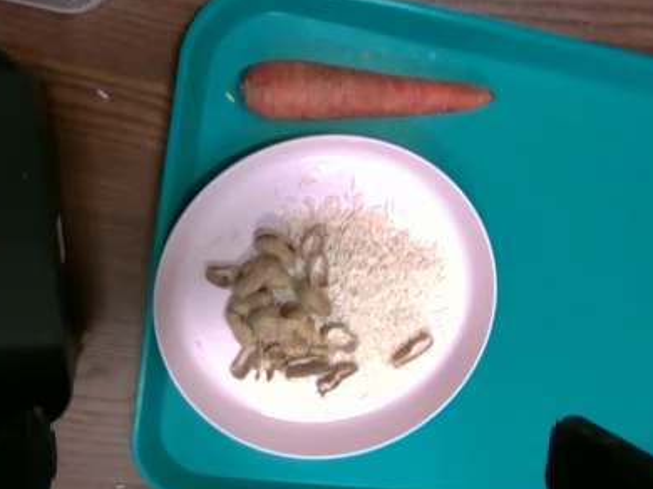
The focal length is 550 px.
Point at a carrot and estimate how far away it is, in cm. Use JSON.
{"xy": [298, 91], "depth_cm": 25.5}
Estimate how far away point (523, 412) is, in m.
0.352
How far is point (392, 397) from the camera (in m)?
0.328
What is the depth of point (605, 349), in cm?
34.6
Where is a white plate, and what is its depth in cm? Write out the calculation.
Location: (318, 168)
Edges: (154, 297), (494, 297)
Size in the image = 494 − 154 = 340 px
Physical size ≈ 18.7 cm
Depth = focal length × physical size / size in the image = 550 × 18.7 / 340 = 30.2 cm
